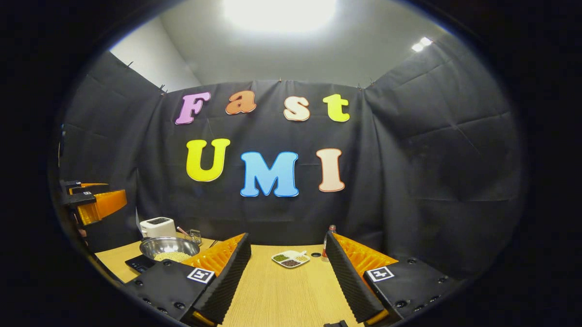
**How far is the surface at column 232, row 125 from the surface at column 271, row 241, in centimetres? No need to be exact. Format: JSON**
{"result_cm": 88}

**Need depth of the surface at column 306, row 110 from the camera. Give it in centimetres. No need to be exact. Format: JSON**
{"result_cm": 104}

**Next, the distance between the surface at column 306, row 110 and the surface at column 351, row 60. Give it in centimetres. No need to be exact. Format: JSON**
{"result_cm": 197}

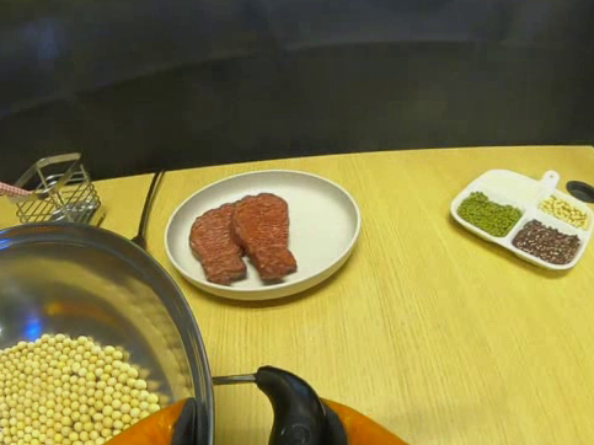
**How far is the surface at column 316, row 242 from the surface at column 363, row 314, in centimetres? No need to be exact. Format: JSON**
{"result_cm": 11}

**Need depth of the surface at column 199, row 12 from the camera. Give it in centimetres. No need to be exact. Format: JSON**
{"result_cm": 44}

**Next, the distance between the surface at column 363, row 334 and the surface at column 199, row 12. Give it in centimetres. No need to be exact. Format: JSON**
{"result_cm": 48}

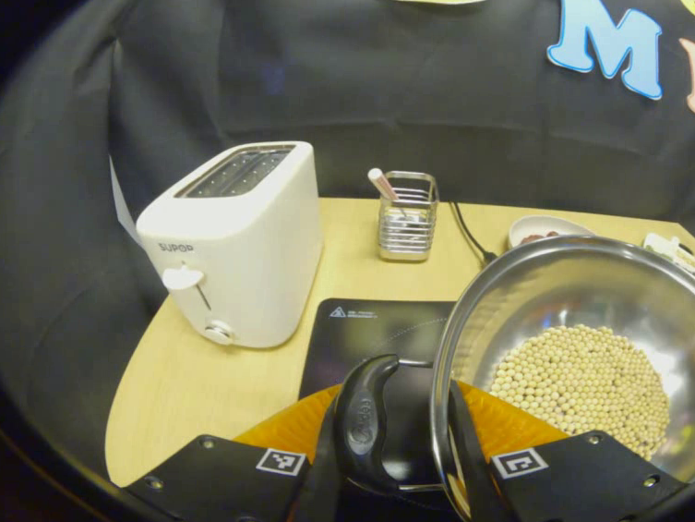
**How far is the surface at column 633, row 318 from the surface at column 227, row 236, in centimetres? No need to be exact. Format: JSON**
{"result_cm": 35}

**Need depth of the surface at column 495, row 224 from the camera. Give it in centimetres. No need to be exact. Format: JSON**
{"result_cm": 49}

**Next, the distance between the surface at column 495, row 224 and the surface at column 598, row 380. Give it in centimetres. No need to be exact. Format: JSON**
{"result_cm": 39}

